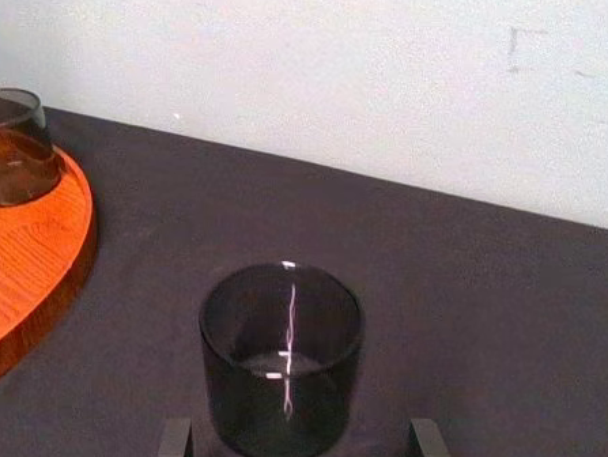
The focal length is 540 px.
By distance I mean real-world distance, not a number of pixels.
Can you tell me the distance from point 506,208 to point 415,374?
0.589 feet

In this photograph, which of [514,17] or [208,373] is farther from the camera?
[514,17]

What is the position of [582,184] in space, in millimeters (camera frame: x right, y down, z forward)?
(192, -30, 380)

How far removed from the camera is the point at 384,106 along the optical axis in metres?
0.40

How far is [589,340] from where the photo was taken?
286 mm

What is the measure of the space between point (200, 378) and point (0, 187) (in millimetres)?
211

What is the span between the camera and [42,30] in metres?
0.48

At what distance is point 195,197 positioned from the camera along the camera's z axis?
1.276 ft

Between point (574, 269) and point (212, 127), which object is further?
point (212, 127)

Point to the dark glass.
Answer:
[282, 362]

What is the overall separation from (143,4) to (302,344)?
32.0 cm

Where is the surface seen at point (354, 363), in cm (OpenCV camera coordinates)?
(1.9, 5.2, 20.4)

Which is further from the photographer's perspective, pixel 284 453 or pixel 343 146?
pixel 343 146

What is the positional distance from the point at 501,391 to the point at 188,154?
0.996 ft

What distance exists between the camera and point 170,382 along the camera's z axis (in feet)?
0.82

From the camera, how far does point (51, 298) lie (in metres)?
0.27

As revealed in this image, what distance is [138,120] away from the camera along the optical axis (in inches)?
19.61

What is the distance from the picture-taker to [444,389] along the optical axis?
0.25 metres
